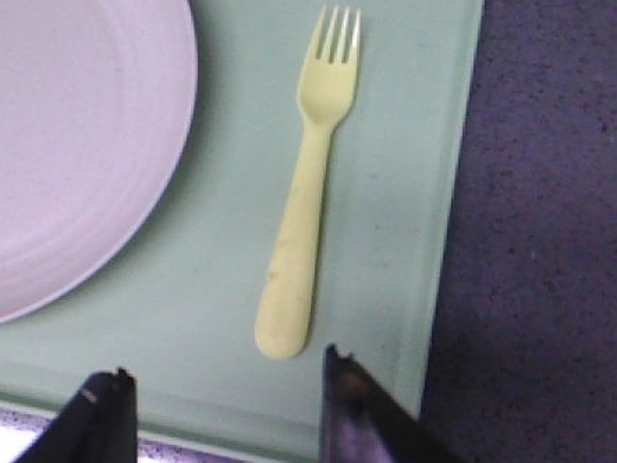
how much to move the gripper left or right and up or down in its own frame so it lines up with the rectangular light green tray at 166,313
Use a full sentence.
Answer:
To center the rectangular light green tray at 166,313 on the tool axis, the gripper moves 25 millimeters left and 69 millimeters down.
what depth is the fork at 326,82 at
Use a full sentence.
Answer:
The fork has a depth from the camera of 314 millimeters.
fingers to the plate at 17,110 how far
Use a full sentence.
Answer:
The Euclidean distance from the gripper fingertips to the plate at 17,110 is 241 millimeters.
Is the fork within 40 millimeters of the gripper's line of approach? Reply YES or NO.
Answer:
NO.
